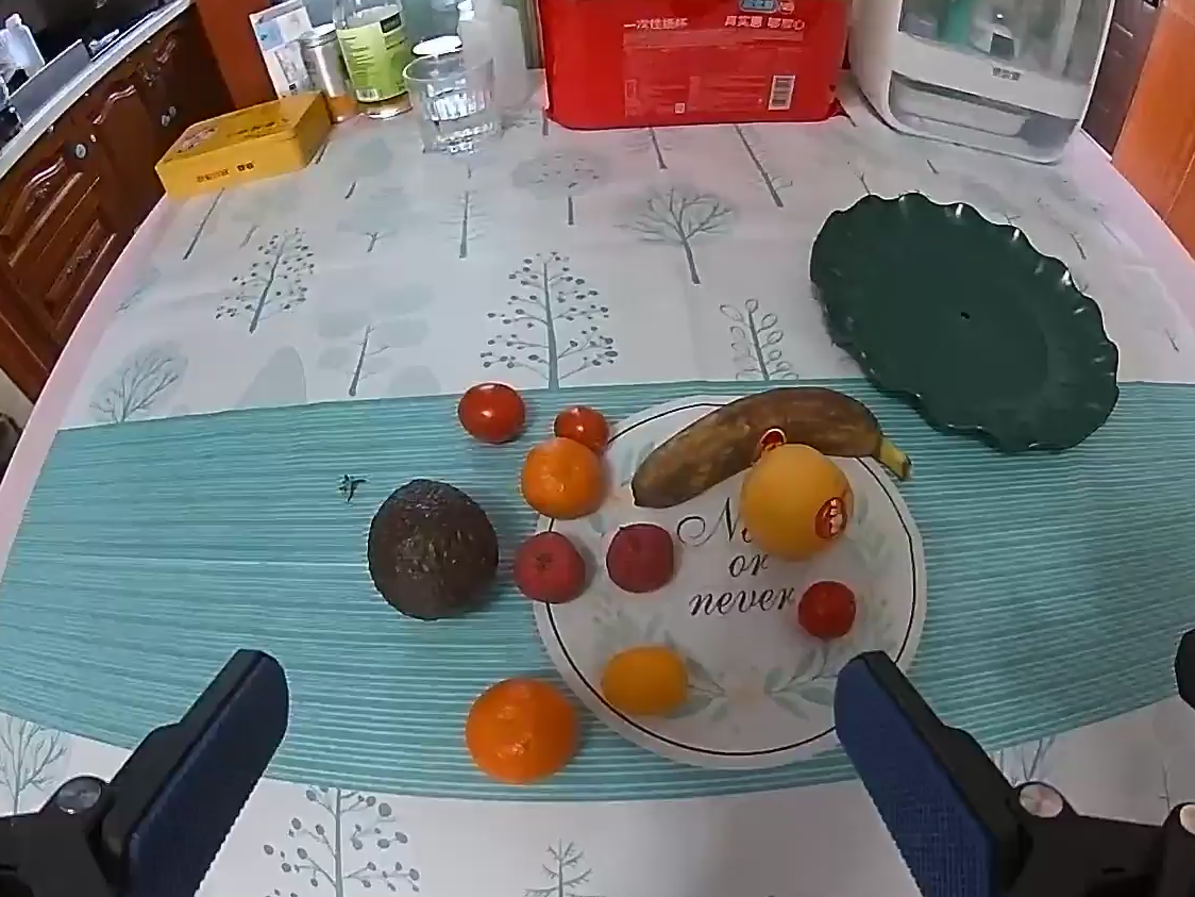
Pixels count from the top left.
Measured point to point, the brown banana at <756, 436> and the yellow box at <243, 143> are 57.3 cm apart.
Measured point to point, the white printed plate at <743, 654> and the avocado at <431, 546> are 15.2 cm apart.
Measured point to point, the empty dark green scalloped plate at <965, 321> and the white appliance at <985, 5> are 35.9 cm apart.
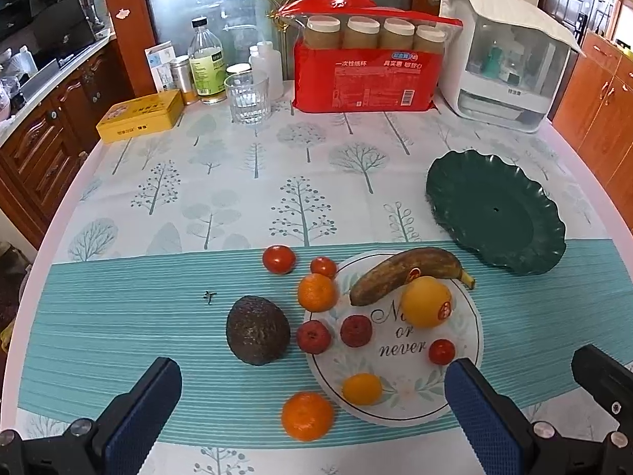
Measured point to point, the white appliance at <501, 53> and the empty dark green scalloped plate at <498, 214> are 36.4 cm apart.
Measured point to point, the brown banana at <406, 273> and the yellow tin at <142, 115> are 57.1 cm apart.
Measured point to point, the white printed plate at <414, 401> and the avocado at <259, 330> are 16.9 cm apart.
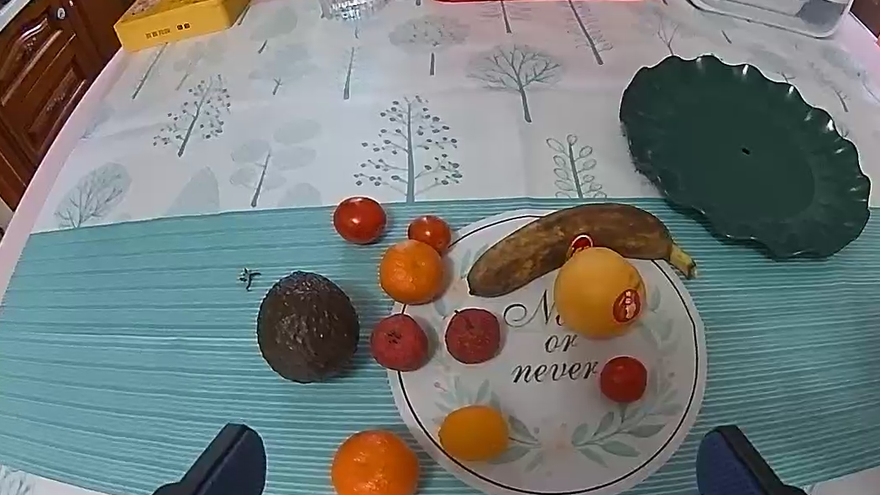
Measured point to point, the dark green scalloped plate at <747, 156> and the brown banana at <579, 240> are 20.4 cm apart.
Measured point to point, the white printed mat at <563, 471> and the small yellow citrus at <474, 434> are 5.8 cm apart.
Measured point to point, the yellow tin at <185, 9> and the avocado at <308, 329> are 53.1 cm apart.
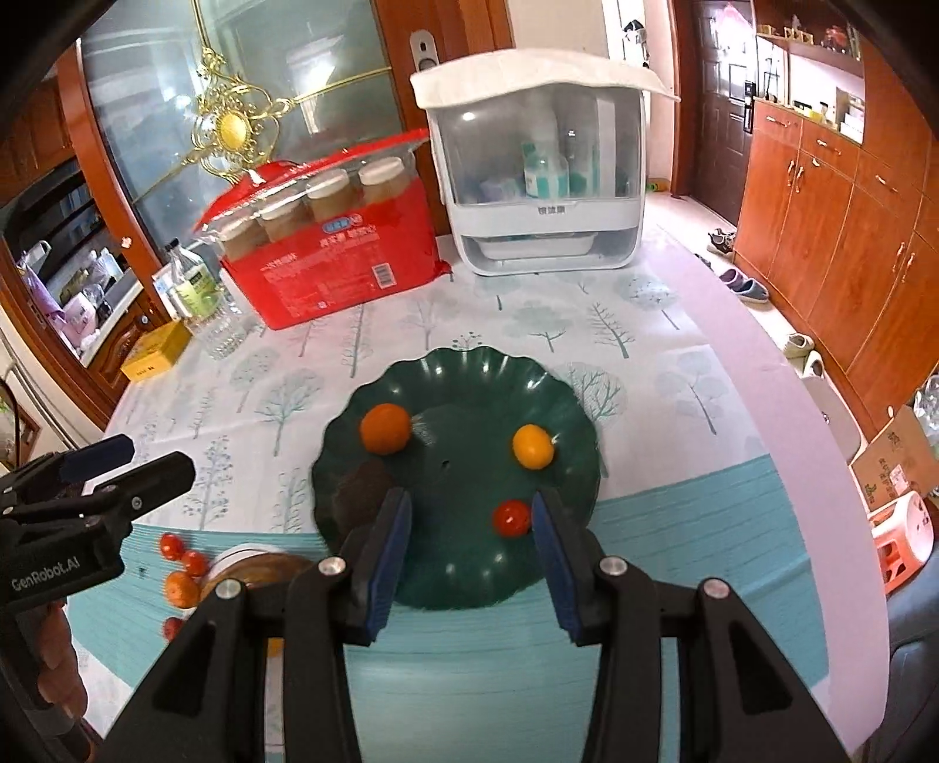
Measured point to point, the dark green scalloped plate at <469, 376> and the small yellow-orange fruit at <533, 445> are 10.6 cm apart.
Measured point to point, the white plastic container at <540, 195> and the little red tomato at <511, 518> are 35.5 cm apart.
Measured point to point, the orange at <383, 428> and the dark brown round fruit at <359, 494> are 7.2 cm apart.
